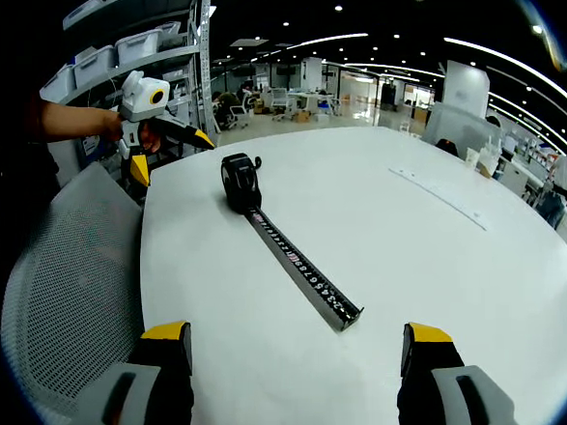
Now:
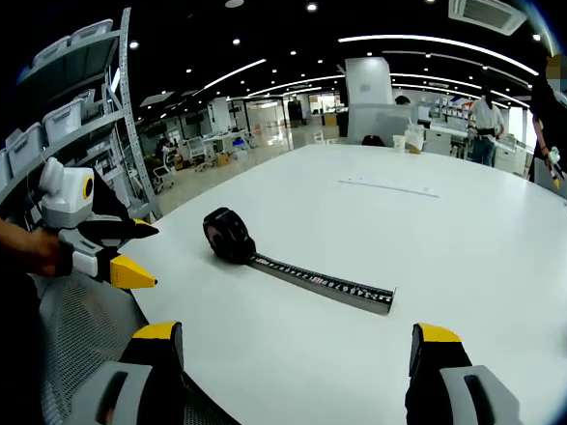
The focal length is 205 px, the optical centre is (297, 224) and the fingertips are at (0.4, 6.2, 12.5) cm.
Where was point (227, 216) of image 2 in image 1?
[240, 162]
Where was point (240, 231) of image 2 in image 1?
[245, 179]
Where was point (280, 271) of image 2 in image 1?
[267, 234]
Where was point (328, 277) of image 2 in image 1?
[305, 260]
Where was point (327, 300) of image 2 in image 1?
[292, 284]
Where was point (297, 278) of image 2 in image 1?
[278, 247]
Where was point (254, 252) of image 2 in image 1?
[257, 206]
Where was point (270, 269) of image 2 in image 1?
[261, 227]
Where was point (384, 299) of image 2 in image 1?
[344, 314]
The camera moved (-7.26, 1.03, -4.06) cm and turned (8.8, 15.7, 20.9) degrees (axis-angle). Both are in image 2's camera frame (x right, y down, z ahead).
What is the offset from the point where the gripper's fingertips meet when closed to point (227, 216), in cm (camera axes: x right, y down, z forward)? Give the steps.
Same point in image 1: (240, 162)
Lens distortion: small
With the camera's turn undone = (240, 162) rotated by (-8.8, -15.7, -20.9) degrees = (161, 226)
Shift in x = 161 − 227 = -66 px
Pixels from centre = 161 − 297 = -136 px
Depth = (focal length × move right − pixels from centre × move ahead) / shift = (205 × (-7.26) − (-136) × (-4.06)) / (-66) = (-1488.3 − 552.16) / (-66) = -2040.46 / (-66) = 30.9 cm
Right of the camera ≈ -11.0 cm
Down from the camera ≈ -1.1 cm
Offset = (right, down, depth) − fingertips = (-11.0, -1.1, 30.9) − (0.4, 6.2, 12.5) = (-11.4, -7.3, 18.4) cm
Between the fingers? no
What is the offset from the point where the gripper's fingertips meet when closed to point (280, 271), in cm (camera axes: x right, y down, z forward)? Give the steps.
Same point in image 1: (267, 234)
Lens distortion: small
With the camera's turn undone = (267, 234) rotated by (-8.8, -15.7, -20.9) degrees = (218, 290)
Shift in x = 218 − 280 = -62 px
Pixels from centre = 218 − 297 = -79 px
Depth = (focal length × move right − pixels from centre × move ahead) / shift = (205 × (-7.26) − (-79) × (-4.06)) / (-62) = (-1488.3 − 320.74) / (-62) = -1809.04 / (-62) = 29.2 cm
Right of the camera ≈ -2.4 cm
Down from the camera ≈ 7.0 cm
Offset = (right, down, depth) − fingertips = (-2.4, 7.0, 29.2) − (0.4, 6.2, 12.5) = (-2.8, 0.8, 16.7) cm
Between the fingers? no
